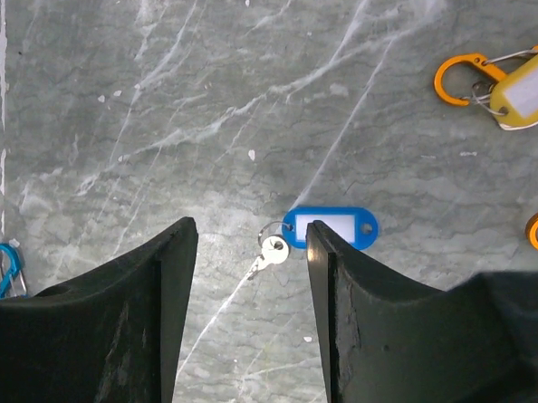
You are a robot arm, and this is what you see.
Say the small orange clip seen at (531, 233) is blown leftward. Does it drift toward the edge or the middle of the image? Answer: the middle
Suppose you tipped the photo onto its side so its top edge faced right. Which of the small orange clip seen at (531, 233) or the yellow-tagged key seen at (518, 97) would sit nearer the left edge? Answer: the small orange clip
